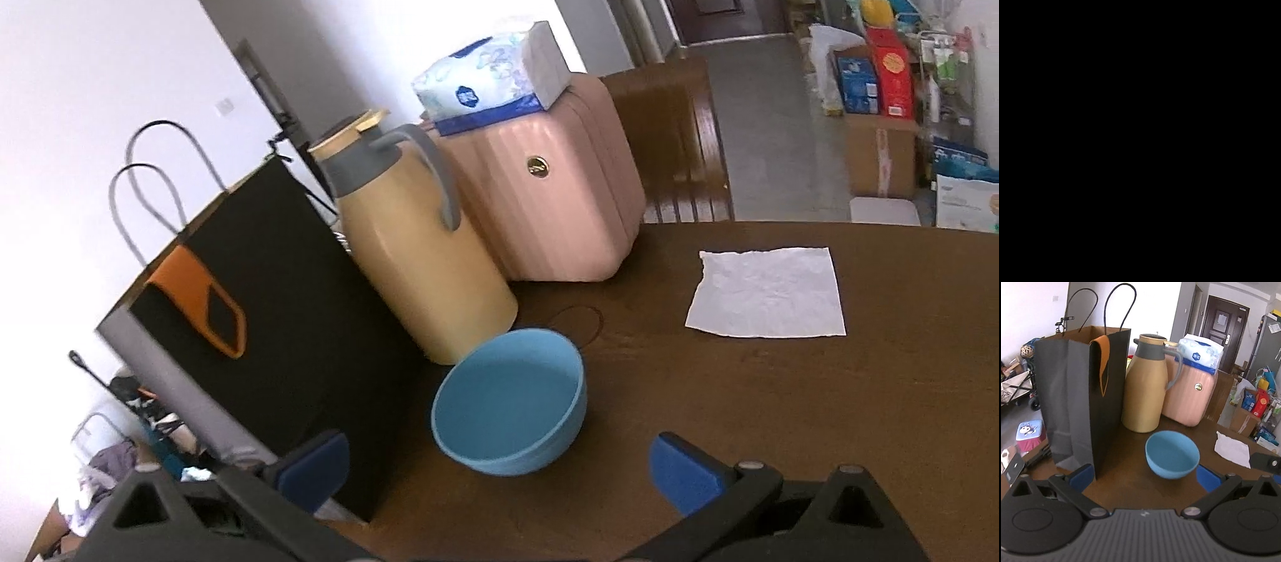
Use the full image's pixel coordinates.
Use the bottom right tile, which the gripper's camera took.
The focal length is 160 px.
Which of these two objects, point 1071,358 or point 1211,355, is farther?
point 1211,355

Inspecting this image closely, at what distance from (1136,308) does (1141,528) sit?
3.191 m

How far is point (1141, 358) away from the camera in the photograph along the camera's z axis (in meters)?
0.436

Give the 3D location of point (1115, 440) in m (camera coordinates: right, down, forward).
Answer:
(-0.085, 0.060, 0.518)

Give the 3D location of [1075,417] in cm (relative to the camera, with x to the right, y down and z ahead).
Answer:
(-12.2, -1.0, 28.2)

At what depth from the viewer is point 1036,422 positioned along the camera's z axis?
1280mm

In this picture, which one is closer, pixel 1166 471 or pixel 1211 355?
pixel 1166 471

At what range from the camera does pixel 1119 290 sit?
233.8 centimetres

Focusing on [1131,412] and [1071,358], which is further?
[1131,412]

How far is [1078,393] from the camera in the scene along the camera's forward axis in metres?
0.248

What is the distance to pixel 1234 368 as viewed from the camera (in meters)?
3.944

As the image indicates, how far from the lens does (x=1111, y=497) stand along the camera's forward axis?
1.196 ft

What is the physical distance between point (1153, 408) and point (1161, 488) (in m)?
0.250

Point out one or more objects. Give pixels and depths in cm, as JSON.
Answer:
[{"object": "tan jug", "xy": [1147, 390], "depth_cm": 47.1}, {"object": "tall bag", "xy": [1078, 398], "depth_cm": 25.5}, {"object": "brown table", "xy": [1125, 486], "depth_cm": 39.5}, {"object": "blue bowl", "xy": [1172, 454], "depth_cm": 48.3}]

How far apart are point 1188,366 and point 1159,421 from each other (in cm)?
22.0

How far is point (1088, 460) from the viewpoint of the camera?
0.343 m

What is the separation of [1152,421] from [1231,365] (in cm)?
472.4

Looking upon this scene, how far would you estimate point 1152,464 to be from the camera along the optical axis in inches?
15.08
